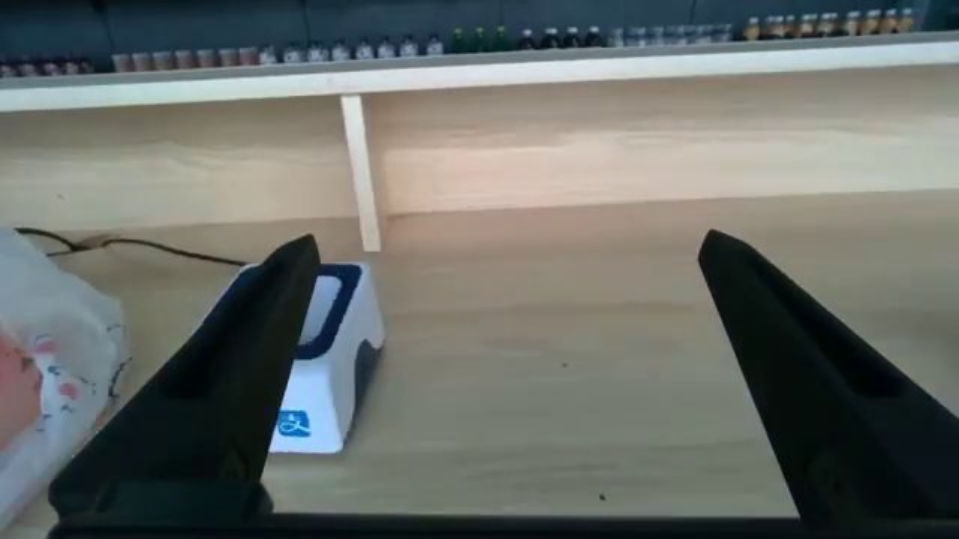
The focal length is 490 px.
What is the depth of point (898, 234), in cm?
49.8
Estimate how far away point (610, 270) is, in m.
0.455
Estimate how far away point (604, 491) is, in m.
0.257
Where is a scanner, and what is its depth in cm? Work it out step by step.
Position in the image: (342, 352)
Opposite edges: (308, 453), (364, 263)
Span in pixels = √((364 - 308)² + (453 - 263)²) = 198 px
True span ≈ 12.3 cm
Distance = focal length · true span / span in pixels = 490 · 12.3 / 198 = 30.4 cm
